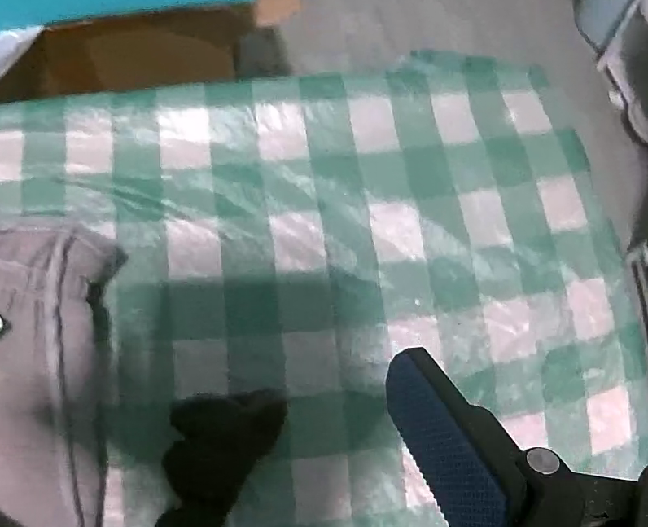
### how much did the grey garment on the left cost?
Can't tell from the photo.

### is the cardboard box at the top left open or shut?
The cardboard box is open.

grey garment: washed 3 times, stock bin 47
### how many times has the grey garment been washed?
The grey garment has been washed 3 times.

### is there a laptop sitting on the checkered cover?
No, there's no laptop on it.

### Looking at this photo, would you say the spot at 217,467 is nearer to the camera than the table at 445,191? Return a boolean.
True

